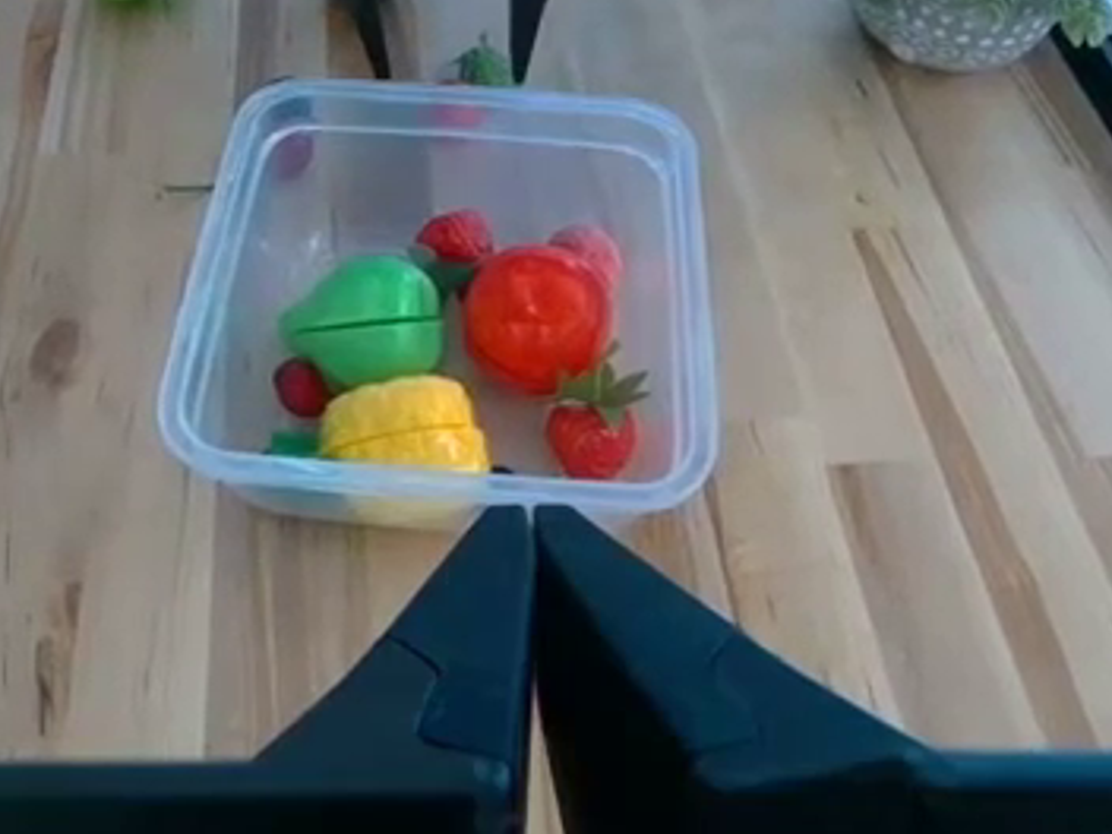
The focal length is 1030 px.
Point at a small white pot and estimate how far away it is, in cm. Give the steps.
Pixel: (946, 36)
Edge pixels: (859, 21), (1031, 47)
Apparent size = √((1031 − 859)² + (47 − 21)²) = 174 px
Physical size ≈ 7.7 cm
Depth = focal length × physical size ÷ apparent size = 1030 × 7.7 ÷ 174 = 45.6 cm
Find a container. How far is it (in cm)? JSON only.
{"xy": [355, 159], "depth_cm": 40.6}
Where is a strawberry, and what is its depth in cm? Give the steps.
Pixel: (589, 428)
Edge pixels: (557, 403), (637, 439)
Apparent size = √((637 − 557)² + (439 − 403)²) = 88 px
Physical size ≈ 3.1 cm
Depth = focal length × physical size ÷ apparent size = 1030 × 3.1 ÷ 88 = 36.3 cm
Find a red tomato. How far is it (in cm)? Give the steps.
Pixel: (538, 304)
Edge pixels: (465, 320), (611, 320)
Apparent size = 611 − 465 = 146 px
Physical size ≈ 5.3 cm
Depth = focal length × physical size ÷ apparent size = 1030 × 5.3 ÷ 146 = 37.4 cm
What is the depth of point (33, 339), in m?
0.40
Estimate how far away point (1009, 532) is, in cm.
36.1
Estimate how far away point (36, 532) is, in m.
0.36
